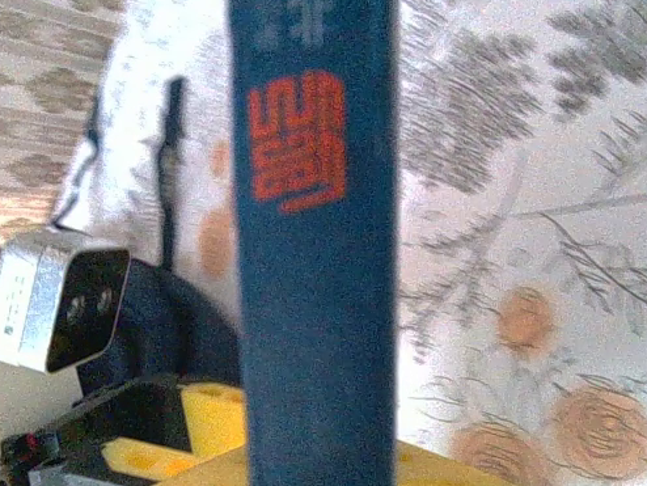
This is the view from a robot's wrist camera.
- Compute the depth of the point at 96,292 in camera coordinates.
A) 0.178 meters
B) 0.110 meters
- A
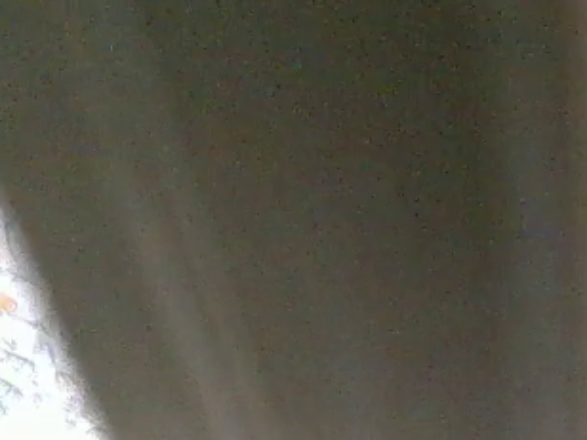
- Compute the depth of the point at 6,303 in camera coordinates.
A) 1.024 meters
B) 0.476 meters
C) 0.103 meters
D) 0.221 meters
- B
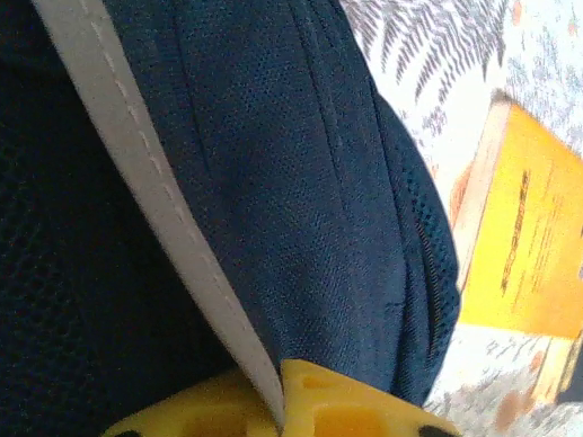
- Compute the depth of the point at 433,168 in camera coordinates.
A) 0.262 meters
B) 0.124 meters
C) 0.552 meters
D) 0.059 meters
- A
